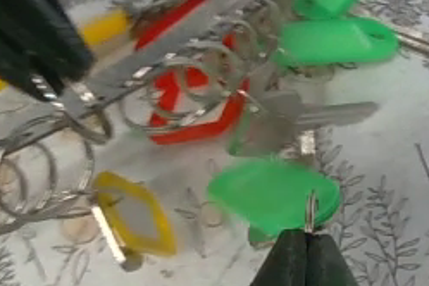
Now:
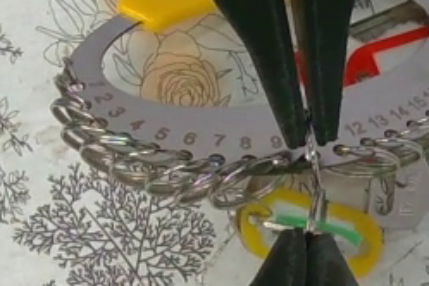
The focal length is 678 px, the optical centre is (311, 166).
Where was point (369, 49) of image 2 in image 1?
hidden
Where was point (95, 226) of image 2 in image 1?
out of view
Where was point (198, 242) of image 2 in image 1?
out of view
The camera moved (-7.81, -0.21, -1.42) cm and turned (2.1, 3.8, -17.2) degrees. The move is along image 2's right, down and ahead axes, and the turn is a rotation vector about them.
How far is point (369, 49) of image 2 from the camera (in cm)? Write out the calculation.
Same point in image 1: hidden, so can't triangulate
Estimated depth ≈ 22.9 cm
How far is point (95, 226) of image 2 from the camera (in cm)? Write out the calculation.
Same point in image 1: out of view, so can't triangulate
Estimated depth ≈ 21.0 cm
